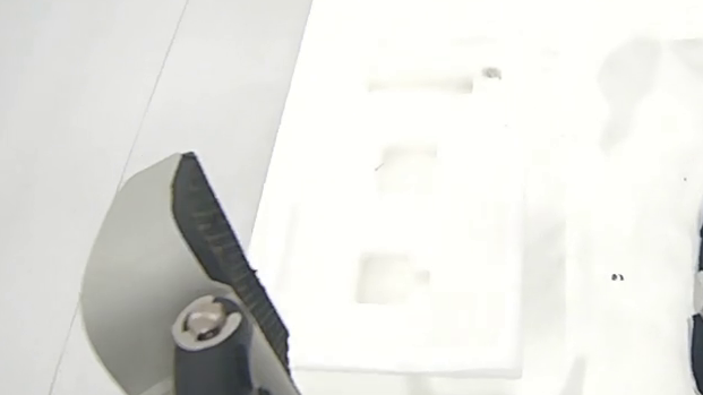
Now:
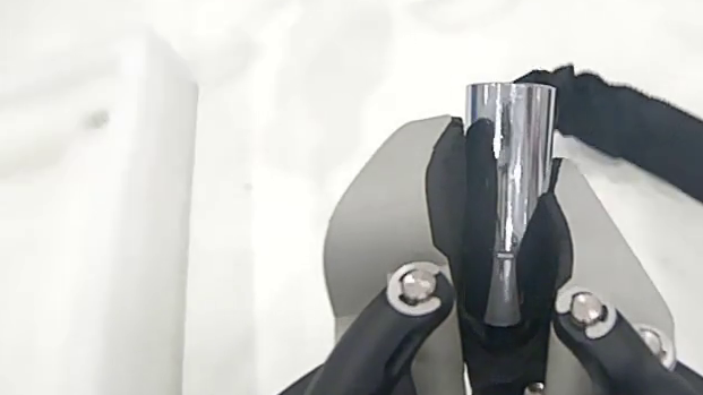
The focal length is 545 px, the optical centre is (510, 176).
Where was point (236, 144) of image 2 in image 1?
[556, 105]
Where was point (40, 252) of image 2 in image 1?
[468, 147]
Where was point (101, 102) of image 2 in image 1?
[493, 63]
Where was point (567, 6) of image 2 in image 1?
out of view
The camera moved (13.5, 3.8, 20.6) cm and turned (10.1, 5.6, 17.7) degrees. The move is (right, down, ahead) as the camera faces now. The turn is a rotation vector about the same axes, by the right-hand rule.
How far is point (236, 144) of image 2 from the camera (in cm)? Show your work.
Same point in image 1: (556, 105)
Lens distortion: small
Corrected for the turn = (556, 105) rotated by (-10.1, -5.6, -17.7) degrees = (494, 198)
Disparity in x = 494 - 236 = 258 px
Pixels from centre = 494 - 510 = -16 px
Depth = (focal length × move right - pixels from centre × move ahead) / disparity = (545 × 13.5 - (-16) × 20.6) / 258 = (7357.5 - (-329.6)) / 258 = 7687.1 / 258 = 29.8 cm
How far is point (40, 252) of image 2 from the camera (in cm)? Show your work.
Same point in image 1: (468, 147)
Lens distortion: too large to triangulate
Depth by eye ≈ 22.7 cm
